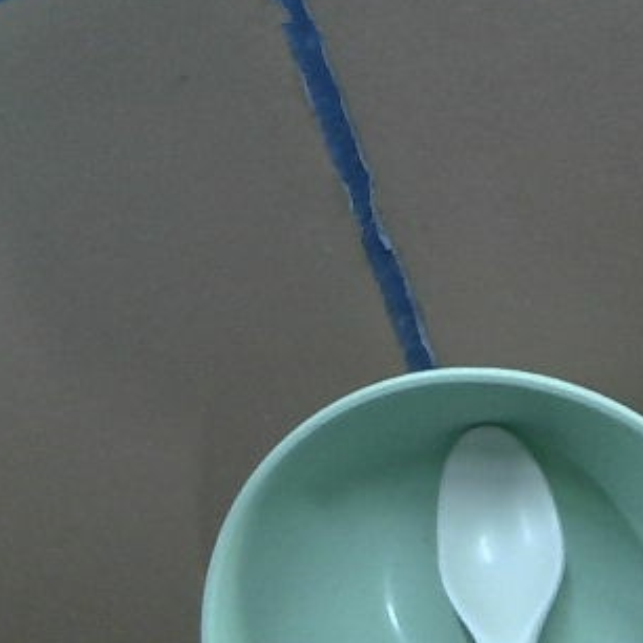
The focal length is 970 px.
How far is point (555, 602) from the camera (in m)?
0.26
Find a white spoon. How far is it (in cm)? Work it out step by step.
Position in the image: (499, 530)
Edge pixels: (440, 571), (562, 571)
Size in pixels = 562 - 440 = 122 px
True size: about 3.1 cm
Depth = focal length * true size / size in pixels = 970 * 3.1 / 122 = 24.6 cm
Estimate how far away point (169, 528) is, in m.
0.30
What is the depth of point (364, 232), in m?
0.27
